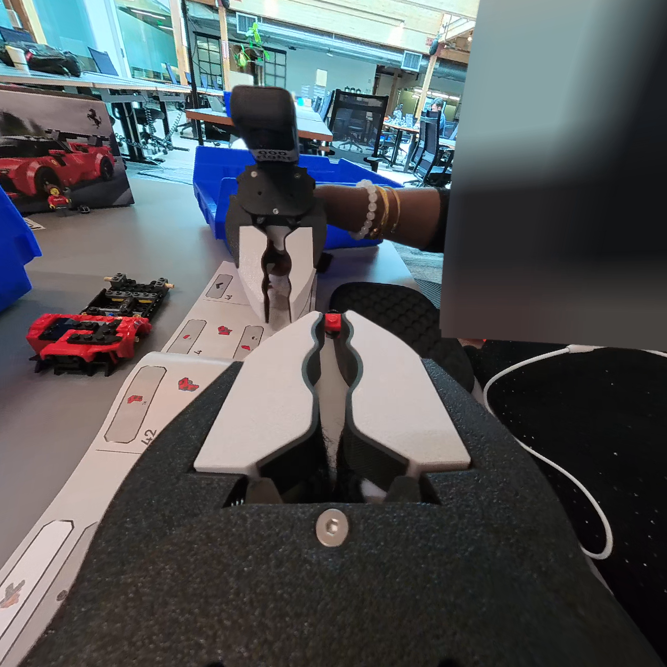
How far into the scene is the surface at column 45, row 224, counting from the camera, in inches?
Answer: 15.6
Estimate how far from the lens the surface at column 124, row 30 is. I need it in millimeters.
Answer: 4428
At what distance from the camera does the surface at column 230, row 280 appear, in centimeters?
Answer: 34.4
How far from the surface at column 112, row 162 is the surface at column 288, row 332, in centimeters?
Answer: 55.3
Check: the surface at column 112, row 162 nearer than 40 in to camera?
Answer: Yep
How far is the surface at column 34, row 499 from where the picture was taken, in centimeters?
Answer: 14.8
